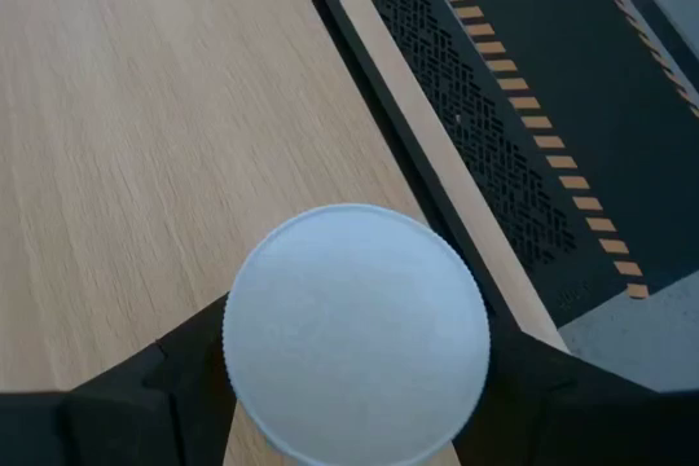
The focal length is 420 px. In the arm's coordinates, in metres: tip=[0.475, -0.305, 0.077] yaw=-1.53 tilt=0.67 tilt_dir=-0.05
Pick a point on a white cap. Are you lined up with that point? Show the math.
White cap: pixel (357, 329)
Spot straight below the gripper: (331, 305)
Error right in the image ≈ -0.002 m
Error up in the image ≈ -0.010 m
Image right, in the arm's axes = (cos(yaw), sin(yaw)) = (cos(-1.53), sin(-1.53)) = (0.041, -0.999)
Image up, in the arm's axes = (-sin(yaw), cos(yaw)) = (0.999, 0.041)
Move = error right × image right + error up × image up = -0.002 × (0.041, -0.999) + (-0.010) × (0.999, 0.041) = (-0.010, 0.002) m
Target = tip + move = (0.475, -0.305) + (-0.010, 0.002) = (0.465, -0.303) m
Length of the move = √((-0.010)² + 0.002²) = 0.010 m
Lined up (within 0.02 m)? 0.010 < 0.02, so yes
